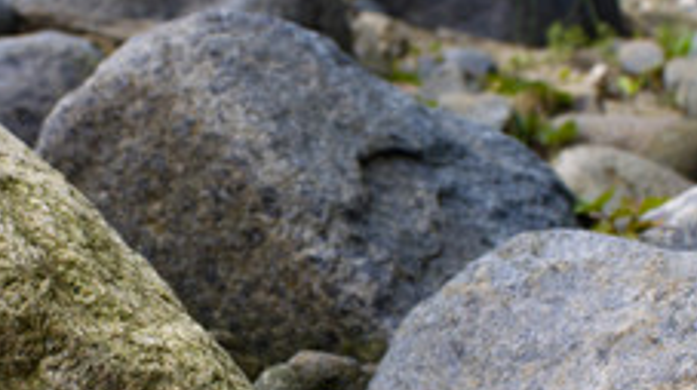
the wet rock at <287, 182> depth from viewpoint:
1.27 m
